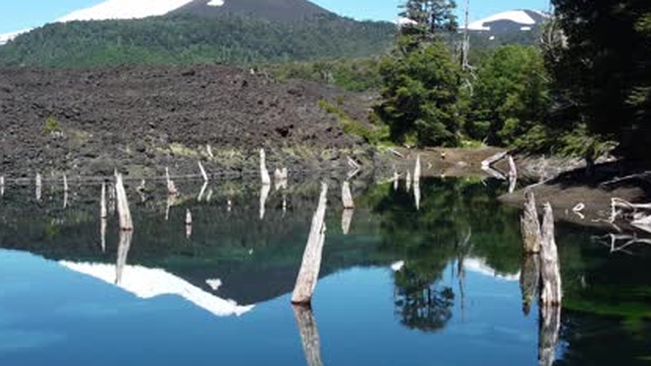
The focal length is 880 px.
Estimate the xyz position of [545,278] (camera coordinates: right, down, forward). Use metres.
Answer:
(5.49, 2.39, 22.35)

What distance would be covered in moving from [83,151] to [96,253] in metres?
42.1

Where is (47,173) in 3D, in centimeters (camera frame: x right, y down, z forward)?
(-2299, -77, 7221)

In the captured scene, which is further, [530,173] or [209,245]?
[530,173]

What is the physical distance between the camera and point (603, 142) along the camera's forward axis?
45421 mm

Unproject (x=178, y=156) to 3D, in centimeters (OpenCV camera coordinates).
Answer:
(-1333, -241, 7922)

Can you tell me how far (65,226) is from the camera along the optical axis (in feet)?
140

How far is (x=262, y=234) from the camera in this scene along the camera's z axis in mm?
40416

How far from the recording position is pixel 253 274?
30.3 meters

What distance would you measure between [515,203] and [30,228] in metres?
26.6

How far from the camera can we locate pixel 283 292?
27.1 metres

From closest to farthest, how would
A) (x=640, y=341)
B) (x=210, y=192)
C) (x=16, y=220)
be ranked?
(x=640, y=341) < (x=16, y=220) < (x=210, y=192)

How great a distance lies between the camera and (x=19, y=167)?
7131 cm

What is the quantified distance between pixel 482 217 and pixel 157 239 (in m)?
17.2

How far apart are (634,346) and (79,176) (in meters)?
59.6

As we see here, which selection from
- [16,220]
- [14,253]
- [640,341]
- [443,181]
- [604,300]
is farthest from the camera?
[443,181]

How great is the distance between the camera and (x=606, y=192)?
44.1 meters

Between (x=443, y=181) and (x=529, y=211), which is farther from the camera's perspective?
(x=443, y=181)

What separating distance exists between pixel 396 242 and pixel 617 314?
16033 millimetres

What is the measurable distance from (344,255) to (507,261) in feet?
20.6

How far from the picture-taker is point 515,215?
45.6 metres

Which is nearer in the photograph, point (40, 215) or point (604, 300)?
point (604, 300)

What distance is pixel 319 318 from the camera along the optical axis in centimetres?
2345
